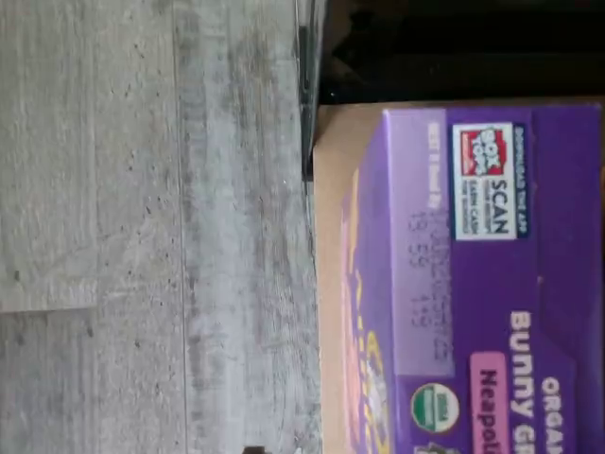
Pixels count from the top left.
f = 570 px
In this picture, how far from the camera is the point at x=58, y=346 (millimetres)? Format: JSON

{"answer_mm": 383}

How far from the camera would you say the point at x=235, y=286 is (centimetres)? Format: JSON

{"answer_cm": 39.1}

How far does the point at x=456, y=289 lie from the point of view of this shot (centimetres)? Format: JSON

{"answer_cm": 11.9}

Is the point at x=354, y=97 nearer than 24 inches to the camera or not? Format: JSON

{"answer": true}

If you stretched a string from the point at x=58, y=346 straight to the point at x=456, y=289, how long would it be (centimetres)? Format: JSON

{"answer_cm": 33.6}

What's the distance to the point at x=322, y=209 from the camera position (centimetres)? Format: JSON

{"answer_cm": 32.4}

